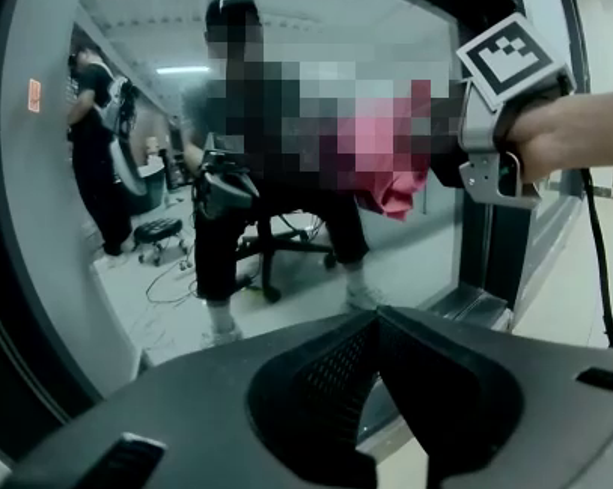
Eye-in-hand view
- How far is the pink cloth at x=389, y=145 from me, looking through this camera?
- approximately 8.2 in
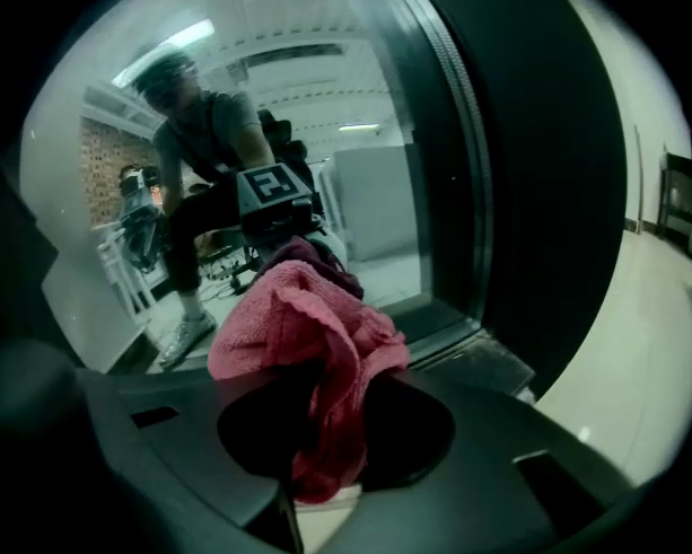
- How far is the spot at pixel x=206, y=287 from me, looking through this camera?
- approximately 43.7 in
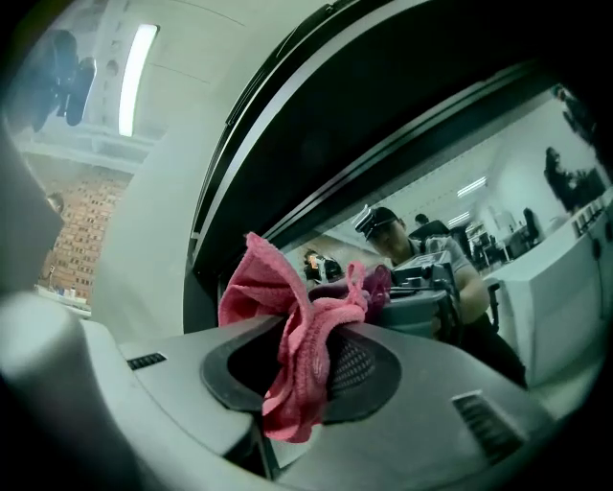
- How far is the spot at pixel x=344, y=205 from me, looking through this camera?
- approximately 7.1 in
